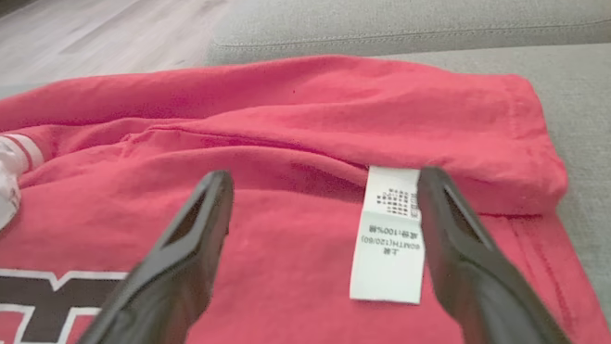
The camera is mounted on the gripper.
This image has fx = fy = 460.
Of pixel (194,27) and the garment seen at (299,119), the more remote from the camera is pixel (194,27).
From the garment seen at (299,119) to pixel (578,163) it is 13.9 centimeters.
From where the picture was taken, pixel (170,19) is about 188.3 centimeters away.
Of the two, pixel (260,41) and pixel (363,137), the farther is pixel (260,41).
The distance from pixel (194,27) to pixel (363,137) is 167.8 centimeters.
